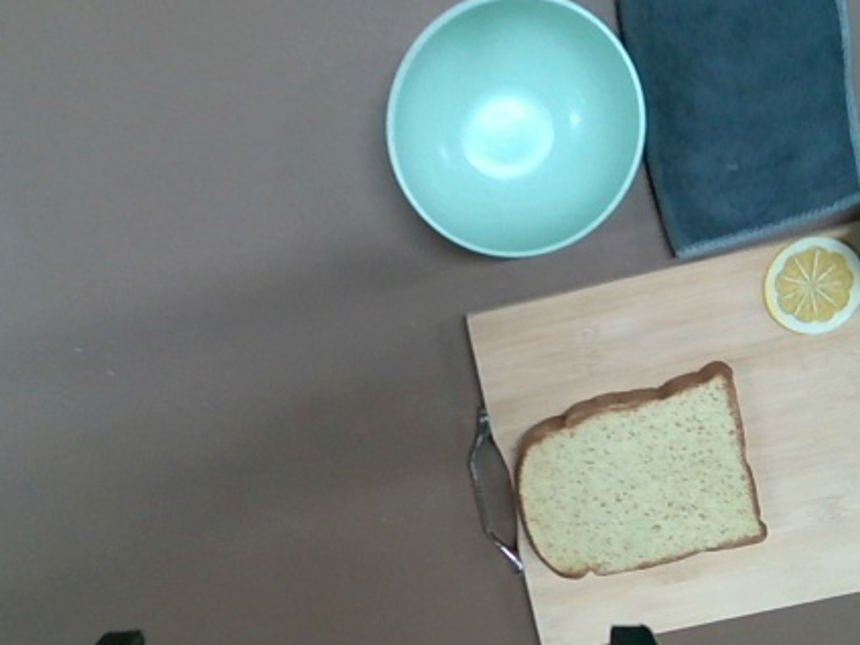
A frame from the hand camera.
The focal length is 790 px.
Question: open gripper how much for the lemon slice seen at 814,289 (centimeters)? Round it. Number only.
Answer: 6

Question: distance from camera to the lemon slice seen at 814,289 (centimeters)? Round it. Number only.
Answer: 46

